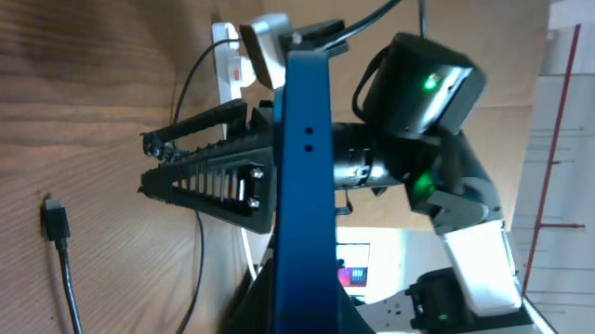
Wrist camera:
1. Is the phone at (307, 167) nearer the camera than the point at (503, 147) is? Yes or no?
yes
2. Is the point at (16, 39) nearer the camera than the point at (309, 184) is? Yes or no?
no
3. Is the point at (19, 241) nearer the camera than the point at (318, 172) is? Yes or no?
no
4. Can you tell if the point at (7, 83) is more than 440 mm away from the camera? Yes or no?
no
